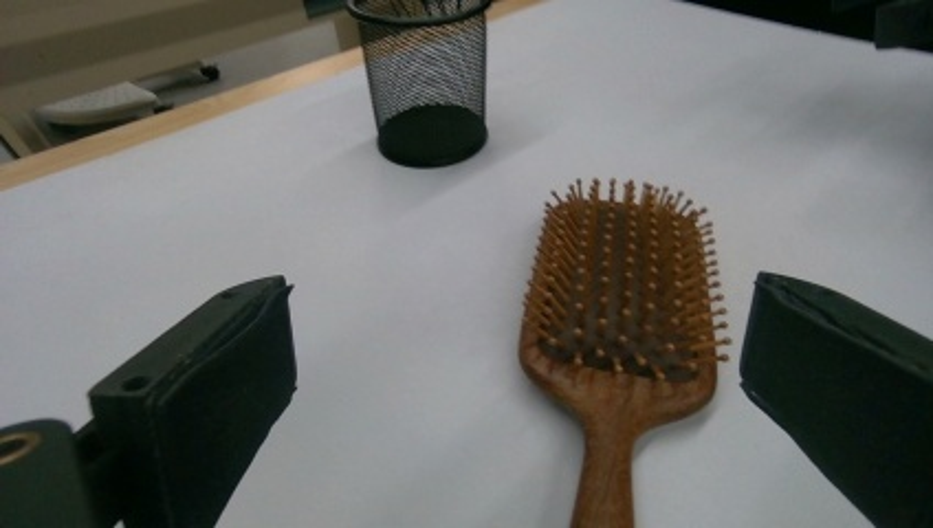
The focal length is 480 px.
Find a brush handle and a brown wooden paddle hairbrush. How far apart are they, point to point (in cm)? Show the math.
Brush handle: pixel (604, 500), depth ≈ 15.7 cm
Brown wooden paddle hairbrush: pixel (617, 346), depth ≈ 19.6 cm
Offset across the image ≈ 4.7 cm
Depth offset = 19.6 − 15.7 = 3.9 cm
Distance = √(offset across the image² + depth offset²) = √(4.7² + 3.9²) = 6.1 cm
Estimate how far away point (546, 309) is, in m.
0.214
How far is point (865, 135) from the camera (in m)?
0.337
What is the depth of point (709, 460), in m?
0.180
